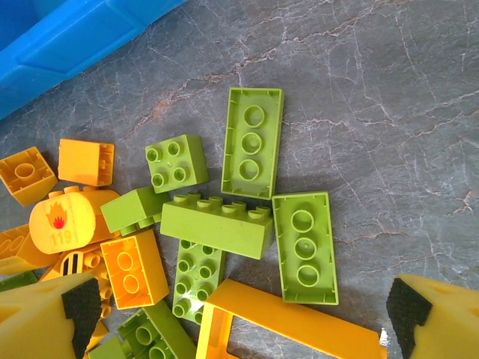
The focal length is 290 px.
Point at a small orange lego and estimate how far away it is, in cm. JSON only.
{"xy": [27, 176], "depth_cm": 23.2}
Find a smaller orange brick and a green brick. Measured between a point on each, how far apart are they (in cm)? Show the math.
Smaller orange brick: pixel (85, 162), depth ≈ 21.2 cm
Green brick: pixel (255, 108), depth ≈ 17.4 cm
Gap across the image ≈ 12.6 cm
Depth gap = 21.2 - 17.4 = 3.8 cm
Total distance = sqrt(gap across the image^2 + depth gap^2) = sqrt(12.6^2 + 3.8^2) = 13.2 cm
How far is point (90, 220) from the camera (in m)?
0.193
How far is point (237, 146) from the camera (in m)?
0.180
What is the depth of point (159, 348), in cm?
19.4
